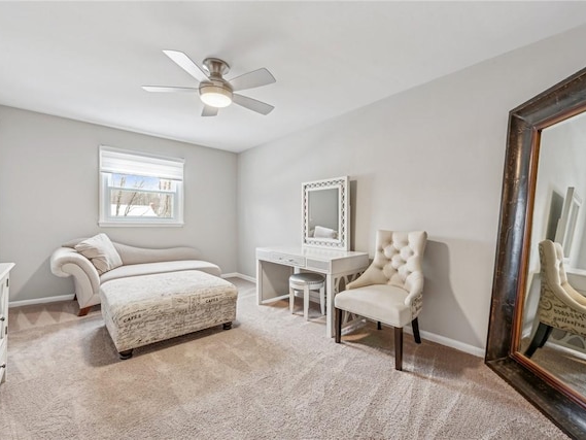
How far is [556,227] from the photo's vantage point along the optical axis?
1.83m

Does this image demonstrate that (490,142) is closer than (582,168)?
No

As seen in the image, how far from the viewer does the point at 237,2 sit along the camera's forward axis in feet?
5.38

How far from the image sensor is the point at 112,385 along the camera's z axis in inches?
70.9

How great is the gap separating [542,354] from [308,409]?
1.67 m

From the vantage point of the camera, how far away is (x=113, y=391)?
5.74 feet

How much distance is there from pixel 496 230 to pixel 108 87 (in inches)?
149

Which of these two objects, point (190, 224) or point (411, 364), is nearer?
point (411, 364)

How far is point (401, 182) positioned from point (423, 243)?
70 cm

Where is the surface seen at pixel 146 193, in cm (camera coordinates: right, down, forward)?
(-234, -43, 432)

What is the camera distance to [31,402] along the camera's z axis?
64.2 inches

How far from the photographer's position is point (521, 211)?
199 cm

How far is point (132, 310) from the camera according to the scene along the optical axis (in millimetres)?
2141

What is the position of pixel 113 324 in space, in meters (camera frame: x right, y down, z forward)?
(-1.42, 0.82, 2.14)

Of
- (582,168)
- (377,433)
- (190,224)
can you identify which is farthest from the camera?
(190,224)

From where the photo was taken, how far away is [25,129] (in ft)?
10.9

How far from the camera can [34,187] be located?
3.39 meters

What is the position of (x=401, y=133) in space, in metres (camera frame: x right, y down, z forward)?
(1.11, -0.89, 2.79)

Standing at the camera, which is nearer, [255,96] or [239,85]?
[239,85]

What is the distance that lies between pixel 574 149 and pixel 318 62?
190 cm

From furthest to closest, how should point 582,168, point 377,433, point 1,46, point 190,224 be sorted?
point 190,224
point 1,46
point 582,168
point 377,433

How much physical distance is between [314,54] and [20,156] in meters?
3.73

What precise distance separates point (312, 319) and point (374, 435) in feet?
5.32
